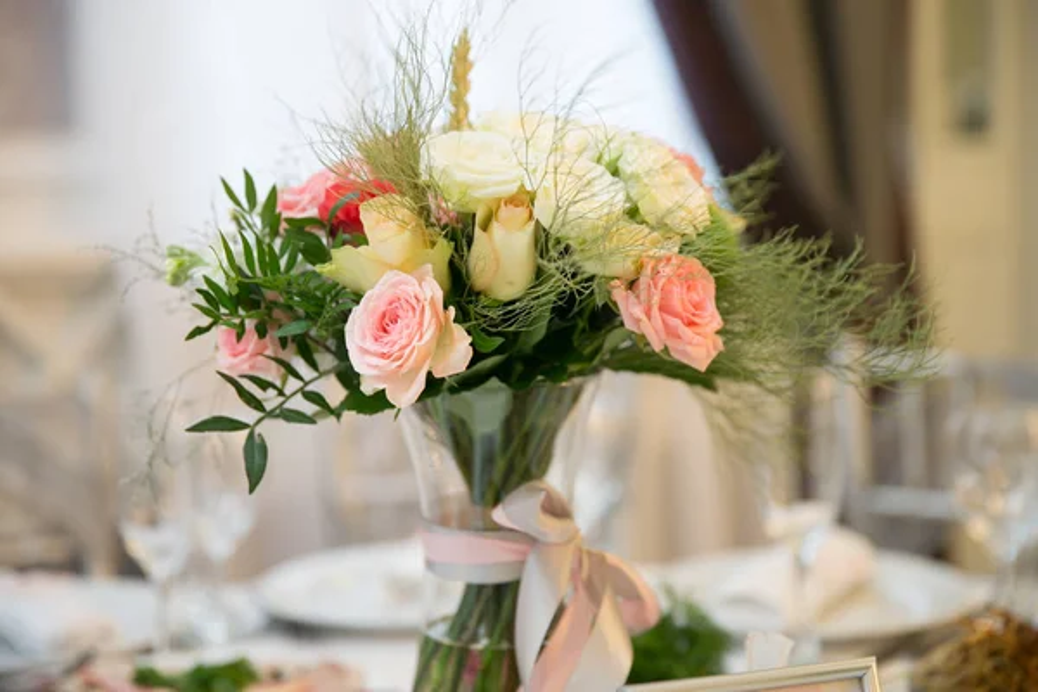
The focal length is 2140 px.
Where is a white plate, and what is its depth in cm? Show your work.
Pixel: (865, 609)
Edges: (658, 578), (983, 599)
Apparent span = √((983 − 658)² + (599 − 578)²) = 326 px
True span ≈ 25.5 cm
Distance from the camera = focal length × true span / apparent span = 2140 × 25.5 / 326 = 167.4 cm
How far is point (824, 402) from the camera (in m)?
1.551
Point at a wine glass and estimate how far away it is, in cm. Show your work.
Pixel: (808, 499)
Edges: (794, 661), (826, 374)
Apparent span = √((826 − 794)² + (661 − 374)²) = 289 px
True span ≈ 20.9 cm
Distance from the camera = focal length × true span / apparent span = 2140 × 20.9 / 289 = 154.8 cm
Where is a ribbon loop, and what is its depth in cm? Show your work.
Pixel: (576, 599)
Edges: (533, 481), (601, 689)
Apparent span = √((601 − 533)² + (689 − 481)²) = 219 px
True span ≈ 12.2 cm
Distance from the camera = focal length × true span / apparent span = 2140 × 12.2 / 219 = 119.2 cm
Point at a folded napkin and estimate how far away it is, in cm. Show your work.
Pixel: (779, 585)
Edges: (711, 609), (874, 554)
Apparent span = √((874 − 711)² + (609 − 554)²) = 172 px
True span ≈ 13.1 cm
Distance from the camera = focal length × true span / apparent span = 2140 × 13.1 / 172 = 163.0 cm
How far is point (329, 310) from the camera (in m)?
1.125
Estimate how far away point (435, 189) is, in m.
1.119
